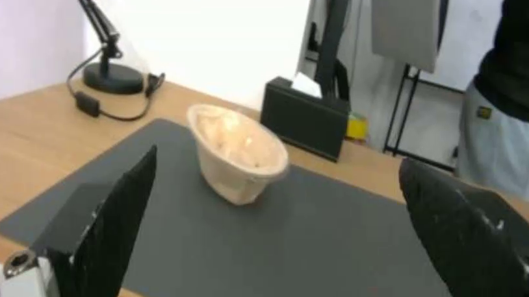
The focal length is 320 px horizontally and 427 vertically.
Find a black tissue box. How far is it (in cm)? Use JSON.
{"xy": [308, 122], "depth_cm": 72.6}
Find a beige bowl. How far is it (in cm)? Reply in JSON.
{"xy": [243, 172], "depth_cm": 41.9}
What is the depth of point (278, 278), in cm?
37.9
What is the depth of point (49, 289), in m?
0.07
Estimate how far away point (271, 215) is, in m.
0.48
